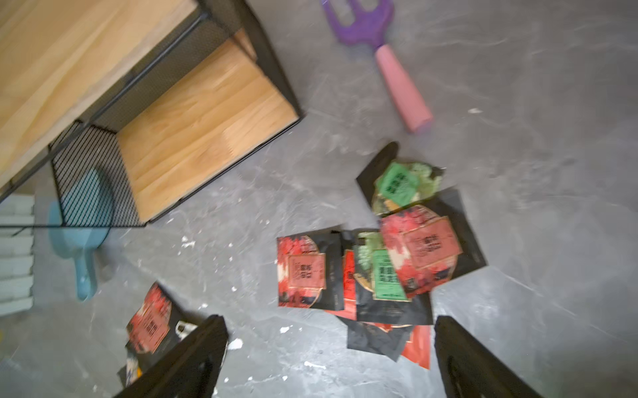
What's the left/right, up/down, in/out move that gets the jaws onto the pink handle at (380, 52)?
right by 6.0 cm; up by 11.5 cm; forward by 24.0 cm
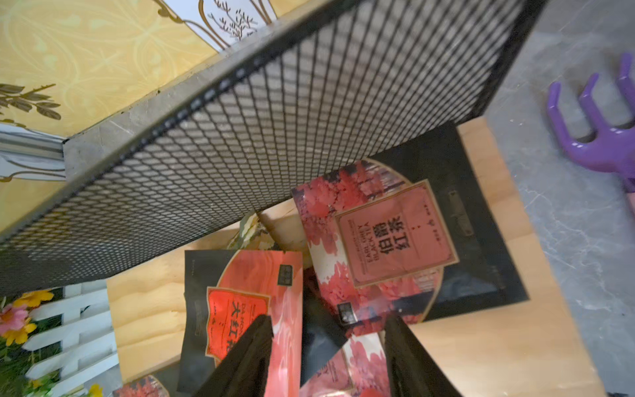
What's the left/right, up/down, in/out move that gets the jaws onto the overlapping tea bags at (395, 240)?
right by 3.5 cm; up by 1.9 cm; forward by 3.1 cm
